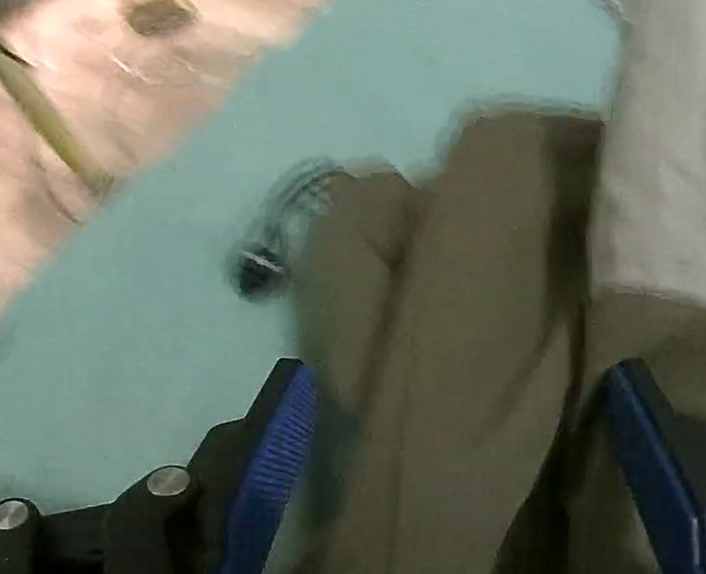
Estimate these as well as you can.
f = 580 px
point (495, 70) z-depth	29 centimetres
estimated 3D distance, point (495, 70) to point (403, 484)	24 centimetres
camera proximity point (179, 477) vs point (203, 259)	point (179, 477)
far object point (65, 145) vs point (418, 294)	point (65, 145)
